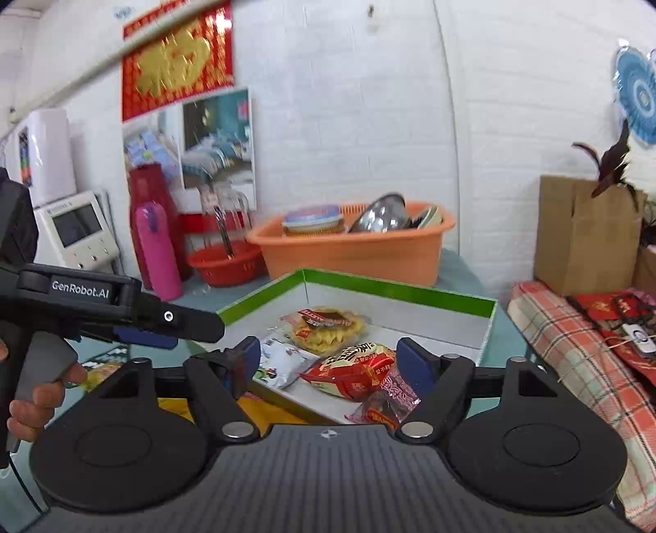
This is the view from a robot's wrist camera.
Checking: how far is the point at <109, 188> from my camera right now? The point at <109, 188> sits about 70.9 centimetres away.
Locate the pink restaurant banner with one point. I don't see a pink restaurant banner.
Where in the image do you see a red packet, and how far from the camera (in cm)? <354, 369>, 26.1 centimetres
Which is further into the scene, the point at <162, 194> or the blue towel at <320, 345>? No blue towel in view, so I can't say.
